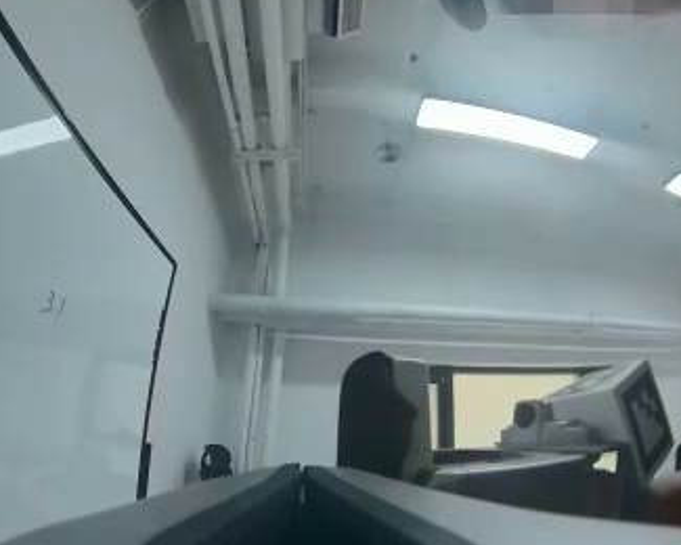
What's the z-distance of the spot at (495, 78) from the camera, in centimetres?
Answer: It's roughly 219.9 centimetres from the lens.
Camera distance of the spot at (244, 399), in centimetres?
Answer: It's roughly 228.2 centimetres from the lens.
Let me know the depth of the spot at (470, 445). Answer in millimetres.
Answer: 2778 millimetres.
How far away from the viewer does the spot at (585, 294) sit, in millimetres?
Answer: Somewhere near 3273 millimetres.
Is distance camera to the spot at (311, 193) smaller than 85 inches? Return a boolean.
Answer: False
